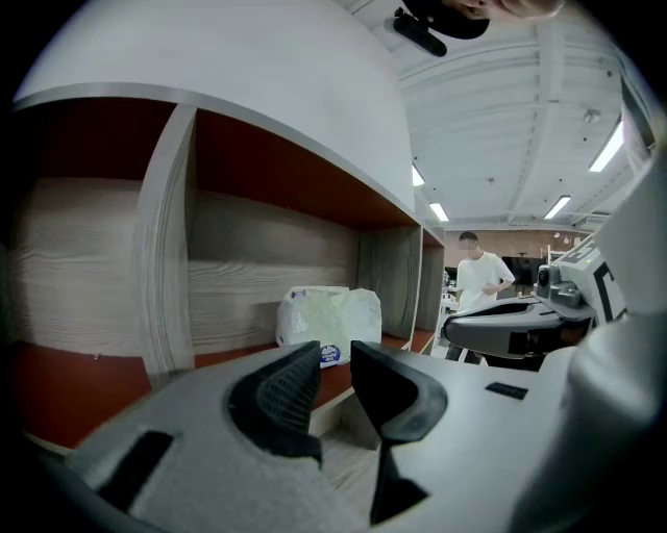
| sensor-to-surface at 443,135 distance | 1.264 m |
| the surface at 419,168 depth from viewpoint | 1.972 m |
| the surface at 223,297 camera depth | 0.168 m |
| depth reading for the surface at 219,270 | 0.164 m |
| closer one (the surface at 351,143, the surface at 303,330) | the surface at 303,330 |
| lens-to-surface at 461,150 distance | 1.387 m |
